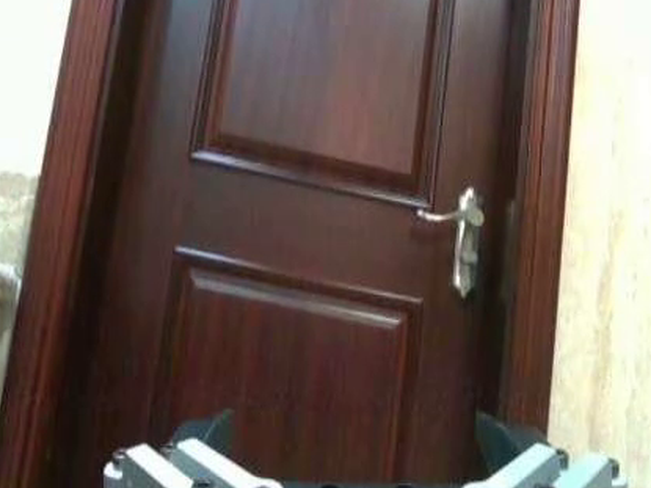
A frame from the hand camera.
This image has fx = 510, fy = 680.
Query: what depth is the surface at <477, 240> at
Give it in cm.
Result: 92 centimeters
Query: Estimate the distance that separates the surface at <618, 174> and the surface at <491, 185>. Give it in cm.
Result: 21 centimeters
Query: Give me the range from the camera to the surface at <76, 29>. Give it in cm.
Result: 81 centimeters
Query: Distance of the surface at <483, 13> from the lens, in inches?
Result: 39 inches
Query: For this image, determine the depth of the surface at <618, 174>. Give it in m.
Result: 0.85 meters
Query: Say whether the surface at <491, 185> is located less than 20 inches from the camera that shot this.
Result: no
